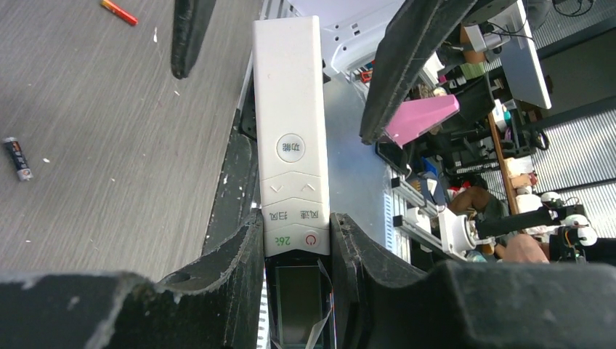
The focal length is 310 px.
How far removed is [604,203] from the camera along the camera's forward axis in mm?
3218

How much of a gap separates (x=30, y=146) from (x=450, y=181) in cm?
400.0

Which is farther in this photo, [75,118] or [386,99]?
[75,118]

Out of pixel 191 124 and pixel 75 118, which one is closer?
pixel 75 118

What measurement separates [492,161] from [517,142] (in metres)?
0.68

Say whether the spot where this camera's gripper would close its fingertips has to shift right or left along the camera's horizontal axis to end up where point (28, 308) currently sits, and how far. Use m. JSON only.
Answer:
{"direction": "left", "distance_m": 0.024}

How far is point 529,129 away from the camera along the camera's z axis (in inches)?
140.26

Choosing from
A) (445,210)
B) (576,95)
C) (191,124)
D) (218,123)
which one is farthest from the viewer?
(576,95)

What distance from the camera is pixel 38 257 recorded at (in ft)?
0.95

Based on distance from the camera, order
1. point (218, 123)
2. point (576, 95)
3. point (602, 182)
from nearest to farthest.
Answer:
point (218, 123)
point (602, 182)
point (576, 95)

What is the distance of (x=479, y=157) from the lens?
326.9cm

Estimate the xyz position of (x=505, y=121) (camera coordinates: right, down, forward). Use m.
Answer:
(1.659, -0.456, 2.618)

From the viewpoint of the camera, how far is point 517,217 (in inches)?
35.28

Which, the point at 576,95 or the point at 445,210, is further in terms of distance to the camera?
the point at 576,95

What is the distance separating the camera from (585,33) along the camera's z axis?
3.71 meters

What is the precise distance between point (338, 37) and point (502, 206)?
2.96 metres

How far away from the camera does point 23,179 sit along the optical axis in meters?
0.29

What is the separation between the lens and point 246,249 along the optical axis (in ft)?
0.30

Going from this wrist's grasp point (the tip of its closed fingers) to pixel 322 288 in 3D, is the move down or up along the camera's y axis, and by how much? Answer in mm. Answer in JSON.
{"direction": "down", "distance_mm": 29}

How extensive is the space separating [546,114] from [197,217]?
4578mm

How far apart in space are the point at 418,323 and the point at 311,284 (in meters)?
0.09

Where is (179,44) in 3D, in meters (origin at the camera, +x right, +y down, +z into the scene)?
(-0.050, -0.050, 0.120)

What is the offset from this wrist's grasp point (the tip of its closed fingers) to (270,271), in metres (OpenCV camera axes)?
(-0.012, 0.022, -0.018)

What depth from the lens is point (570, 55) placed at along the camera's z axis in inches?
148.28

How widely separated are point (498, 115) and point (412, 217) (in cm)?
227.7

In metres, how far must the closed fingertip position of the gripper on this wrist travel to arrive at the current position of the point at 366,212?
0.61

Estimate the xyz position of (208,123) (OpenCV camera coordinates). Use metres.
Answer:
(-0.151, -0.079, 0.478)
